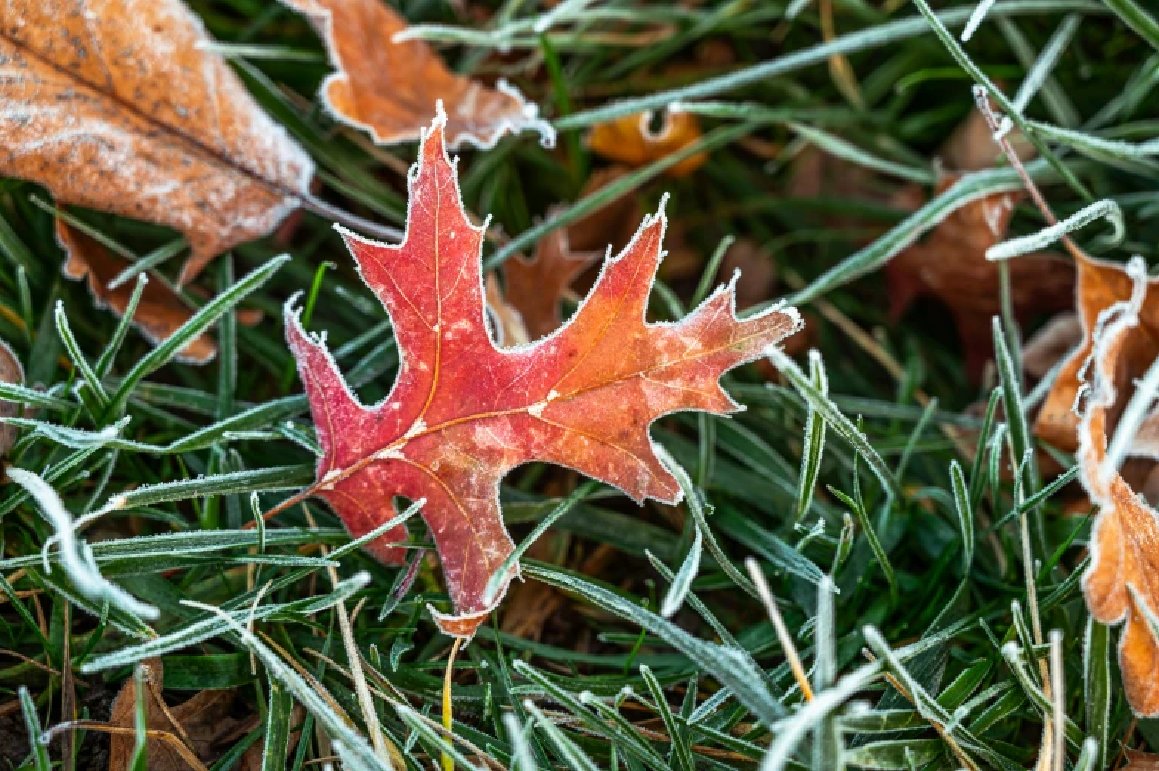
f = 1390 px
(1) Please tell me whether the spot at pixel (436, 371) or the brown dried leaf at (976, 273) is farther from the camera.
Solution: The brown dried leaf at (976, 273)
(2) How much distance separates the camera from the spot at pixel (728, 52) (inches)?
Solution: Approx. 12.7 inches
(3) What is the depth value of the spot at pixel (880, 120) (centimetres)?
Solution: Approx. 30.4 centimetres
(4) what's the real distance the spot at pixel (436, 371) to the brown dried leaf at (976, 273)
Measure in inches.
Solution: Approx. 4.9 inches
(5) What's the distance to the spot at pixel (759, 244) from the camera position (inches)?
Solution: Approx. 12.5 inches
